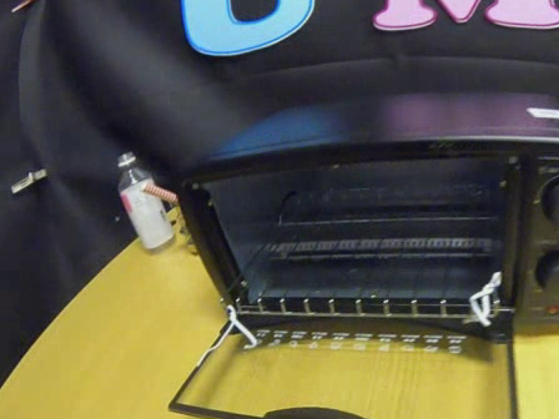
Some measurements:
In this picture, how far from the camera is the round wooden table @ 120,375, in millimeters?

That's 400mm.

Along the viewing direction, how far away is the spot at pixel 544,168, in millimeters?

218mm from the camera.

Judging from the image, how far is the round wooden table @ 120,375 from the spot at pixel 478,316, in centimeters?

Roughly 37.7cm in a straight line.

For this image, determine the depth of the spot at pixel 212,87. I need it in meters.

Close to 0.833m.

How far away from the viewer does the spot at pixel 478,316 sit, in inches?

Close to 10.2in.

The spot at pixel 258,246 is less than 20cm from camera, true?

nope

